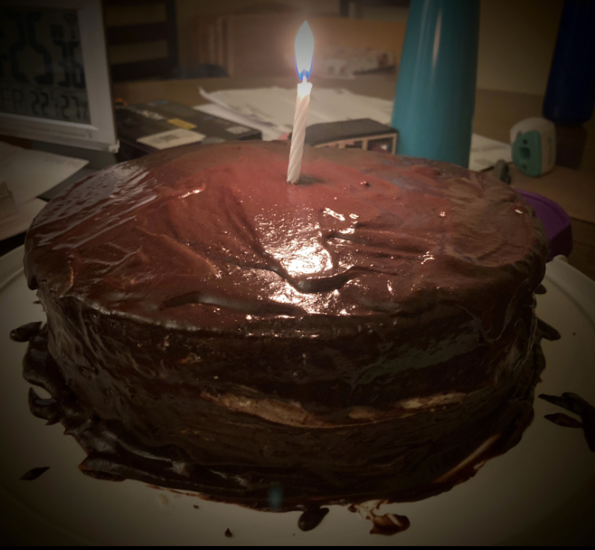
For a two-finger grasp, how wide is the white candle at pixel (x=301, y=99)?

6 mm

How long is the white and teal object at pixel (x=534, y=146) in actual size?

45 mm

depth check: the white and teal object at pixel (x=534, y=146) vs the white candle at pixel (x=301, y=99), which is farther

the white and teal object

What gripper opening do I need for the white and teal object at pixel (x=534, y=146)?

32 mm

Guess how far the black box at pixel (x=170, y=127) is from the lens.

585 mm

Estimate how far from the lens the purple plastic lid at pixel (x=551, y=223) is.

491 mm

